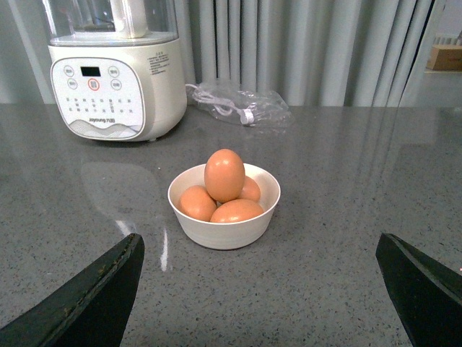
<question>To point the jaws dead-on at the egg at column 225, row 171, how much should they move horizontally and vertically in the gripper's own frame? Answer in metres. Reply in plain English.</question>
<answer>The alignment correction needed for the egg at column 225, row 171 in the gripper's own frame is 0.014 metres to the left and 0.067 metres down.</answer>
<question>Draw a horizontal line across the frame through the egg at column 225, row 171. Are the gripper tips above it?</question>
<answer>No.</answer>
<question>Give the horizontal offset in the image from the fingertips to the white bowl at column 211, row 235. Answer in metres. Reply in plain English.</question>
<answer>The lateral offset of the white bowl at column 211, row 235 from the gripper fingertips is 0.027 metres to the left.</answer>
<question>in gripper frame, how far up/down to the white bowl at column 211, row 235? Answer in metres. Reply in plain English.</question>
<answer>In gripper coordinates, the vertical correction needed to align with the white bowl at column 211, row 235 is 0.112 metres down.</answer>
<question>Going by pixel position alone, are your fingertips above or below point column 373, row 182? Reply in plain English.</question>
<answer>In the image, the fingertips are below point column 373, row 182.</answer>
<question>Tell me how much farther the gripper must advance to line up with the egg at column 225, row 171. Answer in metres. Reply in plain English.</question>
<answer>The approach depth from the fingertips to the egg at column 225, row 171 is about 0.172 metres.</answer>
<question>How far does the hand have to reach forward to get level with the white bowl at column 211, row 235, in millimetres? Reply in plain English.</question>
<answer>The axial distance from the jaws to the white bowl at column 211, row 235 is 129 millimetres.</answer>
